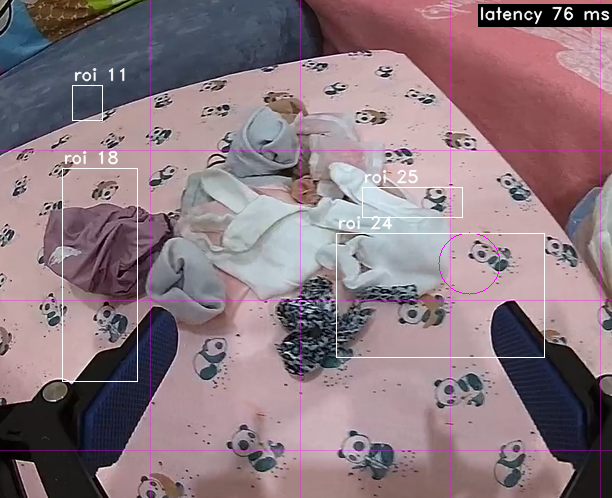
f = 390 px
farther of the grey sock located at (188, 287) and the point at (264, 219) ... The point at (264, 219).
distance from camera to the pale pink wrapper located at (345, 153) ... 0.30 meters.
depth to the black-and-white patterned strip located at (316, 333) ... 0.25 meters.
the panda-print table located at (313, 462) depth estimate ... 0.22 meters.
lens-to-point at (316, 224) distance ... 0.28 meters.
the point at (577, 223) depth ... 0.34 meters.
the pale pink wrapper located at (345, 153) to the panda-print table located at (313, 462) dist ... 0.23 meters.
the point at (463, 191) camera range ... 0.33 meters.
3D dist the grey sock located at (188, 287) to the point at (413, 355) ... 0.16 meters.
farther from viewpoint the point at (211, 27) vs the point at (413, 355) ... The point at (211, 27).
